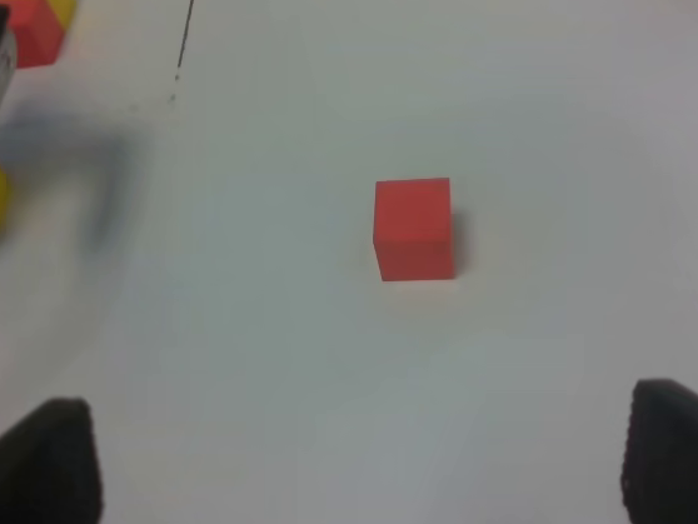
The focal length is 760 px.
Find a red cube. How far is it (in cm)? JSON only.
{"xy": [415, 228], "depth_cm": 39.6}
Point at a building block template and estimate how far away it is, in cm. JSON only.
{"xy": [31, 10], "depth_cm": 57.7}
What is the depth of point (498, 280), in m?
0.415
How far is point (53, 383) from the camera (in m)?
0.420
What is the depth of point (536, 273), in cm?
41.5
